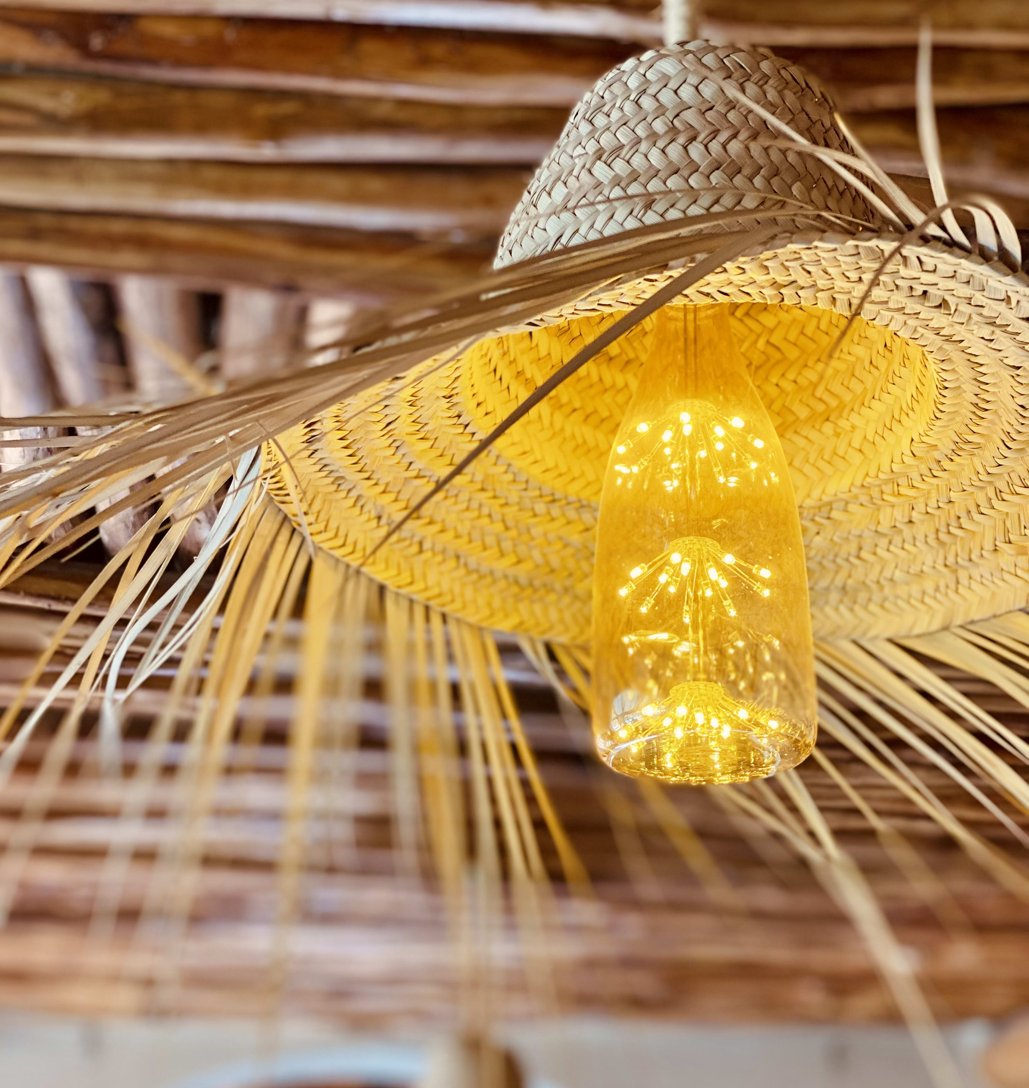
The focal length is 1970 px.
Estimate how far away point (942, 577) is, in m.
1.06
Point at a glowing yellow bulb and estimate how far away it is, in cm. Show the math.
Location: (700, 574)
Edges: (691, 309), (707, 779)
Size in pixels = sqrt((707 - 691)^2 + (779 - 309)^2) = 470 px
Actual size ≈ 22.7 cm
Distance from the camera = focal length * actual size / size in pixels = 1970 * 22.7 / 470 = 95.1 cm
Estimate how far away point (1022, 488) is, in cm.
98.8
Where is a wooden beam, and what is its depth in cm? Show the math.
Location: (66, 337)
Edges: (43, 268), (88, 403)
Size in pixels = sqrt((88 - 43)^2 + (403 - 268)^2) = 142 px
Actual size ≈ 11.7 cm
Distance from the camera = focal length * actual size / size in pixels = 1970 * 11.7 / 142 = 162.3 cm
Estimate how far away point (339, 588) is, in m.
1.05
